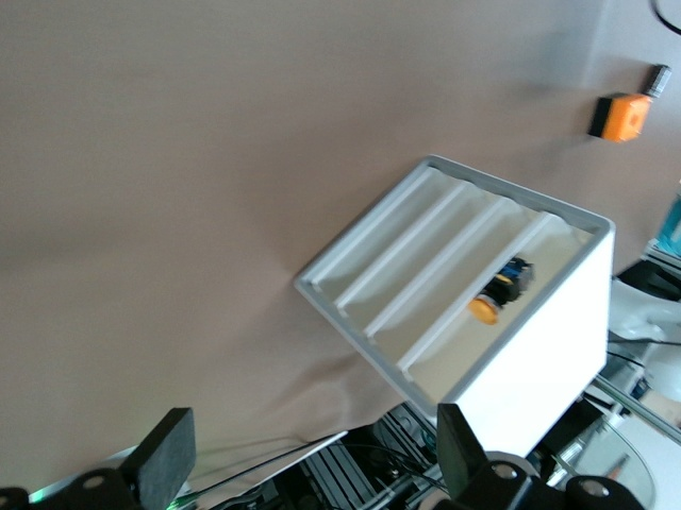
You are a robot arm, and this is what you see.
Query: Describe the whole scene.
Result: A white and grey container with parallel dividers sits on a plain brownish surface, with a small black and orange object inside it. Another orange and black object lies near the top right corner. Dark gripper fingers reach in from the bottom edge, with cables, metal rails and other equipment visible at the lower right.
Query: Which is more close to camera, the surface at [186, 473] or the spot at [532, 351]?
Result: surface at [186, 473]
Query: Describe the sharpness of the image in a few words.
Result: Slightly soft and grainy.
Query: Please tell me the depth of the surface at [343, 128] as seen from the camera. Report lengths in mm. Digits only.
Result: 520
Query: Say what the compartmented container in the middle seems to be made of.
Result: It seems to be made of pale, rigid plastic.
